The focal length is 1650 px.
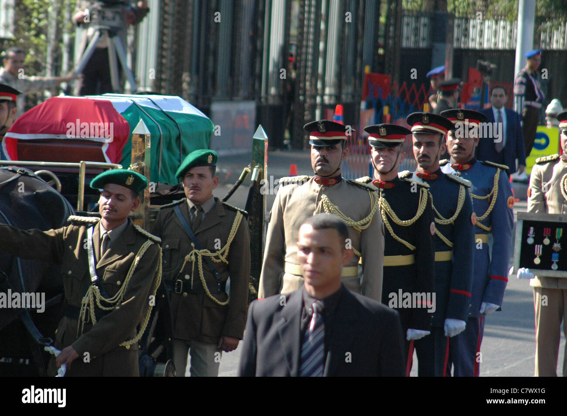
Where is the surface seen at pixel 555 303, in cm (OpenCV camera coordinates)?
(175, 62, 1062)

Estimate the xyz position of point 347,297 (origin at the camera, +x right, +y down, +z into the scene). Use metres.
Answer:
(0.22, 0.31, 5.72)

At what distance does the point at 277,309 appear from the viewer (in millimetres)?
5777

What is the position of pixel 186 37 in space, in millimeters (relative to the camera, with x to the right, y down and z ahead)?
(-1883, -3313, 32031)

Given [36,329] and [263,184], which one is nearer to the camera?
[36,329]

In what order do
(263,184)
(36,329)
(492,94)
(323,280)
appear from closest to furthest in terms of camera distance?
(323,280) < (36,329) < (263,184) < (492,94)

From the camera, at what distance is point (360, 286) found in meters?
8.54

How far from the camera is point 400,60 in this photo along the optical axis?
46.7 meters

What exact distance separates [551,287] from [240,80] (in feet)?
82.5

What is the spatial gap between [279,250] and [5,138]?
3777 mm

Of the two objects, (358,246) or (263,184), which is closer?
(358,246)

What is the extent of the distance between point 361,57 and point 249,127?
695 cm

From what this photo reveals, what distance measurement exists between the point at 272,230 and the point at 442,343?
1403mm

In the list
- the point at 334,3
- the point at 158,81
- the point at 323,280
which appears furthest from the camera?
the point at 334,3

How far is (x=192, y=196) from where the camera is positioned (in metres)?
9.55

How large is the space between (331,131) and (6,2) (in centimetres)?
2275

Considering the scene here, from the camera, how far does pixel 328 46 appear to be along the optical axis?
131 ft

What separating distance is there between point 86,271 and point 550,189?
4.30m

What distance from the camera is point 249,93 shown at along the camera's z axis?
3622cm

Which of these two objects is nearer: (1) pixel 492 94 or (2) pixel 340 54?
(1) pixel 492 94

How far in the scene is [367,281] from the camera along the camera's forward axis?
8.42 metres

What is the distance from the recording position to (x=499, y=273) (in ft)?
34.0

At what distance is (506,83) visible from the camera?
34.5 meters
